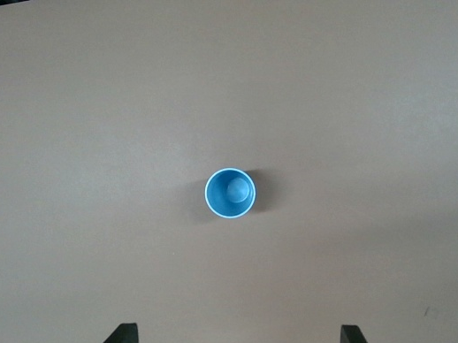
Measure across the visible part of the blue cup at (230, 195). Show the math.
Real size ≈ 8.1 cm
Edge pixels: (230, 168), (230, 217)
Size in the image = 217 - 168 = 49 px
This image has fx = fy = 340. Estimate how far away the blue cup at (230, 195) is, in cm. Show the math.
Distance = focal length · real size / size in the image = 340 · 8.1 / 49 = 56.2 cm
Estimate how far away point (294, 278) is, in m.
0.654
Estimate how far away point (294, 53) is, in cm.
60.3
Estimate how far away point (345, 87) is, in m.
0.609
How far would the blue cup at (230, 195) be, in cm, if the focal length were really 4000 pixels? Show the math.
Distance = focal length · real size / size in the image = 4000 · 8.1 / 49 = 661.2 cm
